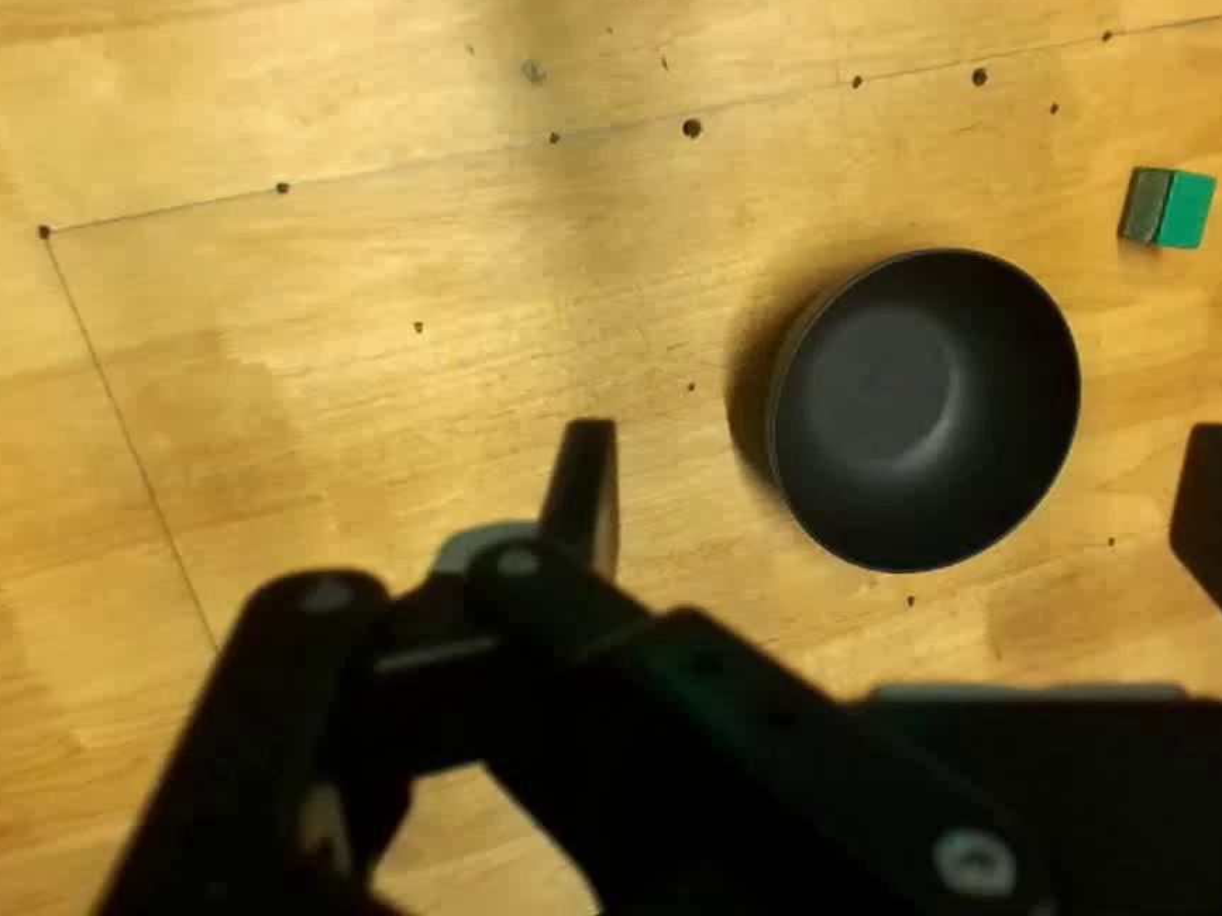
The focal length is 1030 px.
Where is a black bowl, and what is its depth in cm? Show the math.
Pixel: (928, 368)
Opposite edges: (778, 482), (1070, 336)
Size in the image = √((1070 - 778)² + (482 - 336)²) = 326 px
Physical size ≈ 16.6 cm
Distance from the camera = focal length × physical size / size in the image = 1030 × 16.6 / 326 = 52.4 cm
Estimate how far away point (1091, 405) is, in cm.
59.7
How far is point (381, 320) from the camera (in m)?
0.50
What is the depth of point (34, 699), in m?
0.49
